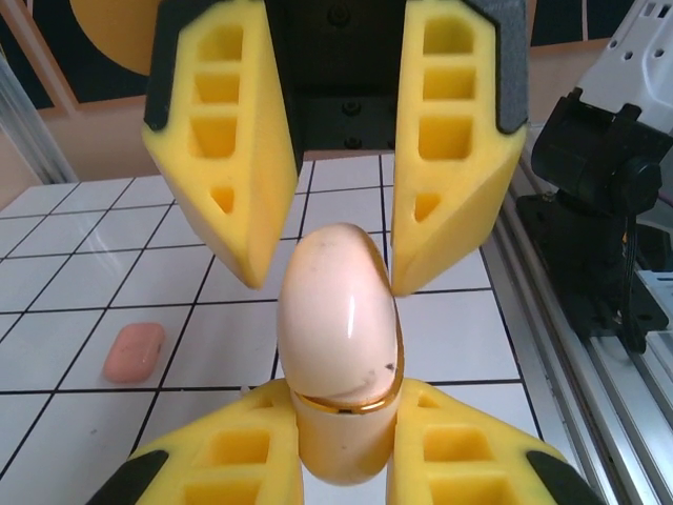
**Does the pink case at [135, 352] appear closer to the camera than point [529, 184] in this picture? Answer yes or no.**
Yes.

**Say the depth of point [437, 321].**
37.4 cm.

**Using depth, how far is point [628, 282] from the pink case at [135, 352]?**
42.6 cm.

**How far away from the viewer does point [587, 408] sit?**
29.8 cm.

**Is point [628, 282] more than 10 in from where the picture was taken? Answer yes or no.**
Yes.

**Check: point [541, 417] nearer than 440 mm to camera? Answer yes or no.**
Yes.

